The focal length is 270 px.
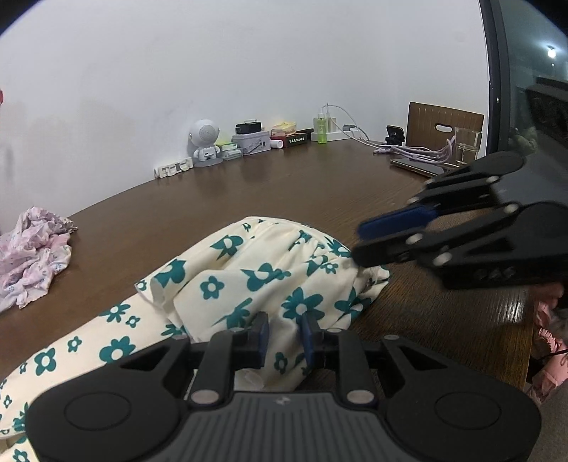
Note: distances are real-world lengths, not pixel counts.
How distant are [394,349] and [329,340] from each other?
0.108 ft

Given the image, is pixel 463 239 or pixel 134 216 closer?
pixel 463 239

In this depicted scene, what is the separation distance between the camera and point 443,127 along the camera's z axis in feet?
3.201

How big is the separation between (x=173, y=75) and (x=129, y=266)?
601mm

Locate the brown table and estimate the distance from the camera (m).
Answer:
(284,192), 0.427 m

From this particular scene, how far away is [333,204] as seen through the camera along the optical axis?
36.8cm

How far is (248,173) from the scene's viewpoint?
0.557m

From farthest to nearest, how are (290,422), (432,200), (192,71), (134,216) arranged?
(192,71), (134,216), (432,200), (290,422)

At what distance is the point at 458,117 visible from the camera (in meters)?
0.888

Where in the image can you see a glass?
[467,144]

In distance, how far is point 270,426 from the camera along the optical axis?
0.048m

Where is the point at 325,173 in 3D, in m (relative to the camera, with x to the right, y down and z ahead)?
(0.084, -0.168, 0.511)

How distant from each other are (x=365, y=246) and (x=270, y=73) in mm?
852

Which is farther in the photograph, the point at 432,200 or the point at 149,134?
the point at 149,134

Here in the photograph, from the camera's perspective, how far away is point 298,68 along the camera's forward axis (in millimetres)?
805

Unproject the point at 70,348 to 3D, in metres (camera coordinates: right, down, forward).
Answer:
(-0.167, 0.072, 0.146)

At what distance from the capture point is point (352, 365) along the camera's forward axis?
0.075 meters

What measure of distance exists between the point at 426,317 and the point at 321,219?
18.7 centimetres

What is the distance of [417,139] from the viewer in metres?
1.077
